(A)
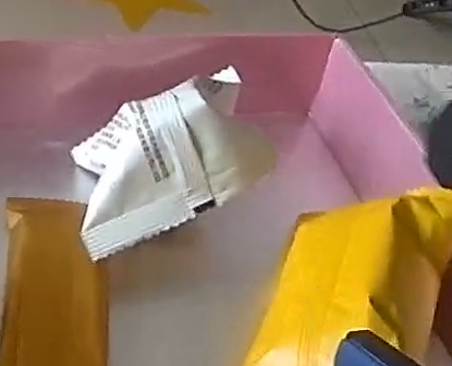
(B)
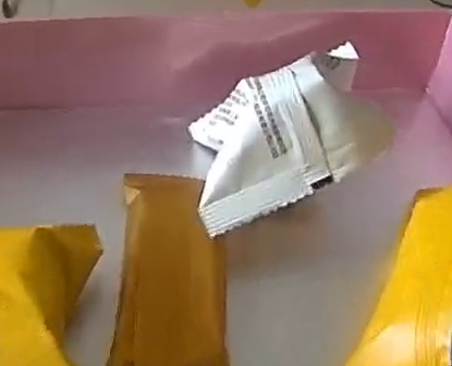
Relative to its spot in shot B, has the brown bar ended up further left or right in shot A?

left

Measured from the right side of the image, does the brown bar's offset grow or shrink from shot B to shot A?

grow

